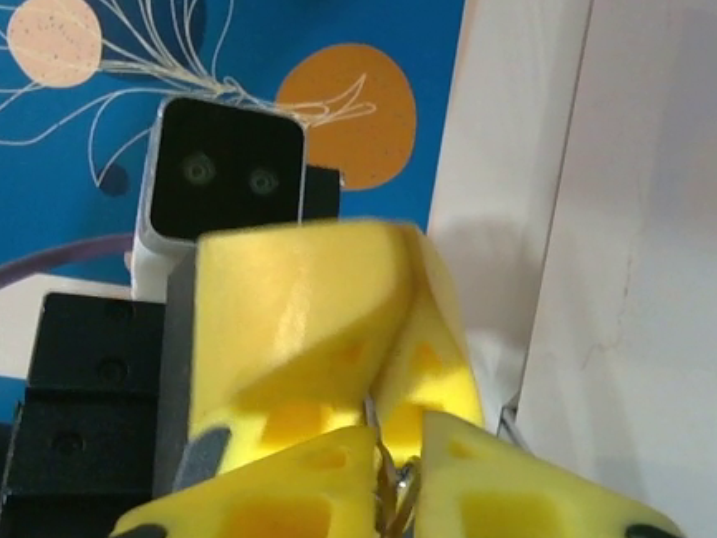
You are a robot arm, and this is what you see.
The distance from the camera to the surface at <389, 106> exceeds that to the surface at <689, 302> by thirty-one centimetres.
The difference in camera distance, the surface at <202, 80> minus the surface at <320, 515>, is sixty-four centimetres.
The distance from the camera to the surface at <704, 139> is forty-two centimetres.
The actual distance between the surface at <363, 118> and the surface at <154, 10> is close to twenty-six centimetres.
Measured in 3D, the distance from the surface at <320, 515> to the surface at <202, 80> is seventy centimetres.
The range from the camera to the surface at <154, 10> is seventy centimetres.
